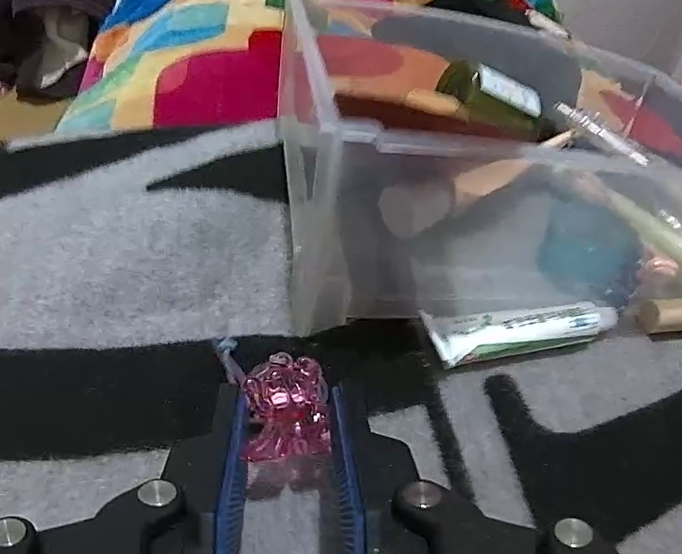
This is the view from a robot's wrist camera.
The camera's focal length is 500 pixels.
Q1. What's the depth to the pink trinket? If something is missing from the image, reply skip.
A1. Roughly 11.4 centimetres

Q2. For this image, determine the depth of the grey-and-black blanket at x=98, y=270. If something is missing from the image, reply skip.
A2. Roughly 16.4 centimetres

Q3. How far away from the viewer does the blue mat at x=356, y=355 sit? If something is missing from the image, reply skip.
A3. skip

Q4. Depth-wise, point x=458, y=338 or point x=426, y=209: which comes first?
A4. Point x=426, y=209

